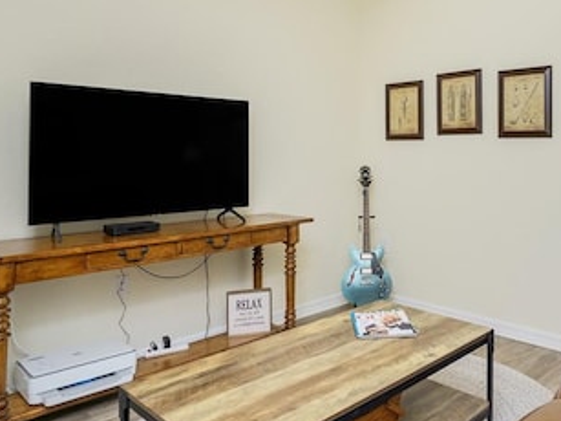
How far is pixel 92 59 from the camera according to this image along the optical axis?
292cm

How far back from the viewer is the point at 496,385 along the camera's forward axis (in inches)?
99.3

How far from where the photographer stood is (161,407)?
1641 mm

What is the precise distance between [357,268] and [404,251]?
39cm

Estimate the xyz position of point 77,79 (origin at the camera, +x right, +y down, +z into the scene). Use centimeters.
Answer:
(-102, -70, 290)

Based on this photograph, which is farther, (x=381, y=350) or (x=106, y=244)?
(x=106, y=244)

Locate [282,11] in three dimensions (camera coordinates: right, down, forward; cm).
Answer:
(3, -141, 359)

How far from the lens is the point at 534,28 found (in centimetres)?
284

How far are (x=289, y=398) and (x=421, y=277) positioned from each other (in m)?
2.32

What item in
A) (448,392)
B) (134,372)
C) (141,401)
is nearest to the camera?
(141,401)

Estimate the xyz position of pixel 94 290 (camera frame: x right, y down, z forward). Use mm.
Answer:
(-935, 396, 3043)

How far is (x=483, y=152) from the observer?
3219 mm

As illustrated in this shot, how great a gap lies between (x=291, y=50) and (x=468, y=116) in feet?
4.43

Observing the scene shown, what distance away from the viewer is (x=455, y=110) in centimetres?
335

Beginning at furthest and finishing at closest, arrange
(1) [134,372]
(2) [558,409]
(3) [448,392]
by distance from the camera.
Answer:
1. (1) [134,372]
2. (3) [448,392]
3. (2) [558,409]

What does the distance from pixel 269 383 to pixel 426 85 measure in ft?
8.39

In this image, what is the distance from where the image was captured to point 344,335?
209 centimetres

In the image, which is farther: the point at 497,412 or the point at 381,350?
the point at 497,412

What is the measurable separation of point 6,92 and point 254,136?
4.61 ft

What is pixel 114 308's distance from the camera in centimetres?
313

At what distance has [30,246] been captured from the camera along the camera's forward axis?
8.38 ft

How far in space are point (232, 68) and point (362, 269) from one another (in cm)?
168

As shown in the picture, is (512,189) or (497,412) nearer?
(497,412)
